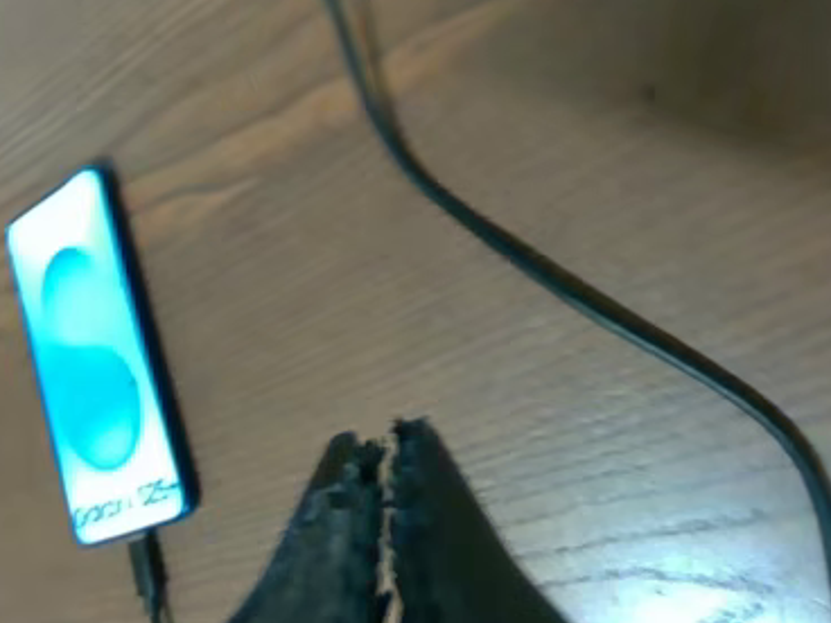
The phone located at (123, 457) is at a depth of 31cm.
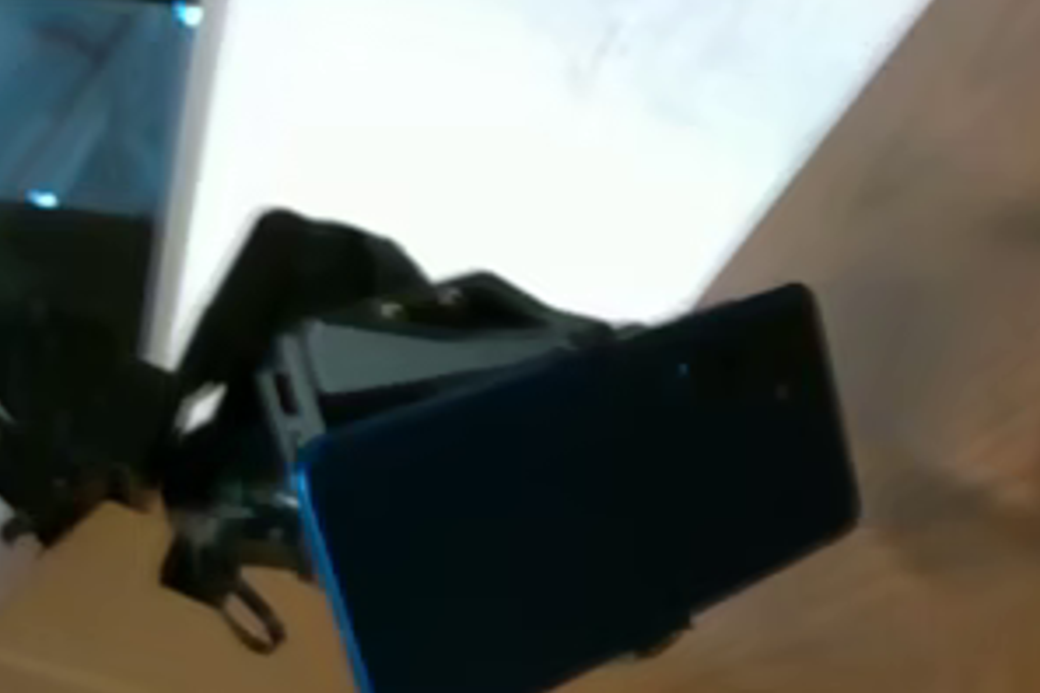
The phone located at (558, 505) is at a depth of 27cm.
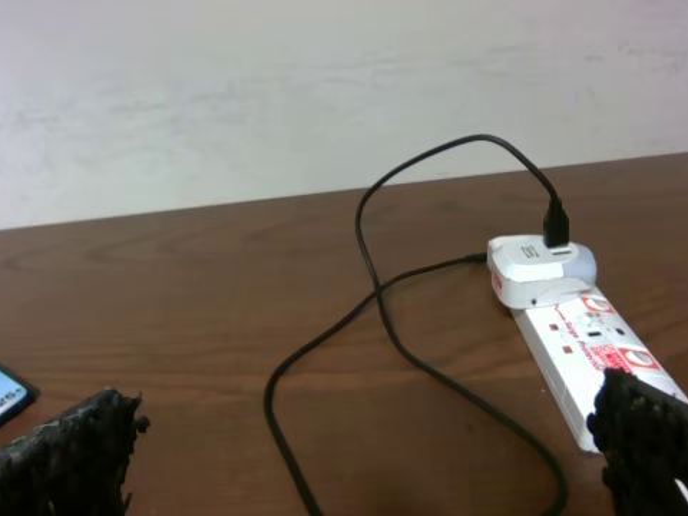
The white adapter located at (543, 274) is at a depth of 32cm.
